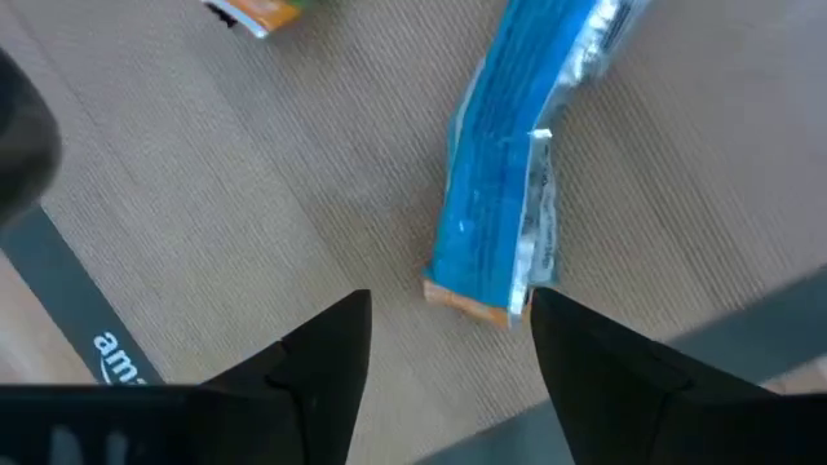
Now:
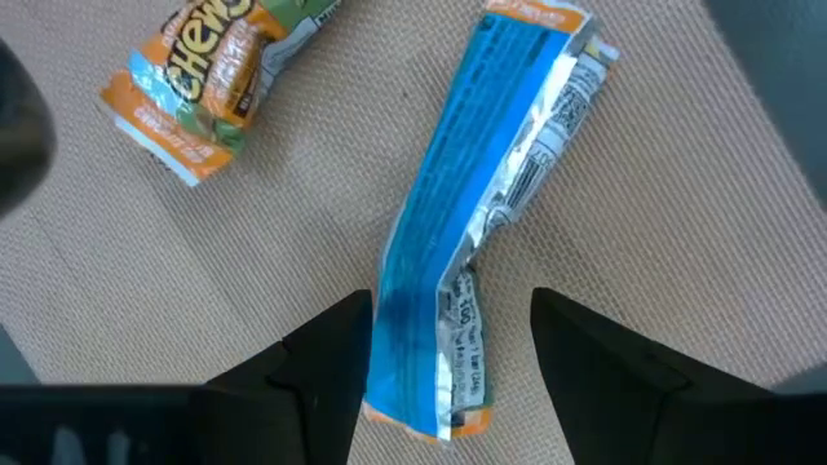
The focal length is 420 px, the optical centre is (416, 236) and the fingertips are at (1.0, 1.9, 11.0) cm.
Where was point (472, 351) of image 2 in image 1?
[545, 221]
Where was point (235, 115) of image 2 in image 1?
out of view
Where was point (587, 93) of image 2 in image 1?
out of view
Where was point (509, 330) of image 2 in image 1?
[583, 201]
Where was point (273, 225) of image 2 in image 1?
[333, 97]
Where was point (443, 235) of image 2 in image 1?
[539, 82]
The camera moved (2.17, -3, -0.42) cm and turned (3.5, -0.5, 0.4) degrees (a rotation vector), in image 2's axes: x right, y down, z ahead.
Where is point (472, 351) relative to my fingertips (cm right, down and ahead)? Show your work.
Same point in image 1: (545, 221)
Lens distortion: small
Without the rotation = (545, 221) rotated by (-3.5, 0.5, -0.4) degrees = (549, 246)
Disparity in y = 246 - 351 = -105 px
Pixels from centre = 246 - 236 = 10 px
Depth = (focal length · move down - pixels from centre · move ahead) / disparity = (420 · (-3) - 10 · (-0.42)) / (-105) = (-1260 - (-4.2)) / (-105) = -1255.8 / (-105) = 12.0 cm
Right of the camera = (x - centre x) · depth / focal length = (472 - 416) · 12.0 / 420 = 1.6 cm
Down from the camera = (y - centre y) · depth / focal length = (351 - 236) · 12.0 / 420 = 3.3 cm
From the fingertips = (right, down, depth) - fingertips = (1.6, 3.3, 12.0) - (1.0, 1.9, 11.0) = (0.6, 1.4, 1.0) cm
Is that point where the fingertips would close? maybe
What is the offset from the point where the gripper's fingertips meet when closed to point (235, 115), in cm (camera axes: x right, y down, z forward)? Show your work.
Same point in image 1: out of view, so can't triangulate
Depth by eye ≈ 11.2 cm
Right of the camera = (x - centre x) · depth / focal length = (235 - 416) · 11.2 / 420 = -4.8 cm
Down from the camera = (y - centre y) · depth / focal length = (115 - 236) · 11.2 / 420 = -3.2 cm
From the fingertips = (right, down, depth) - fingertips = (-4.8, -3.2, 11.2) - (1.0, 1.9, 11.0) = (-5.8, -5.1, 0.2) cm
Is that point where the fingertips would close? no
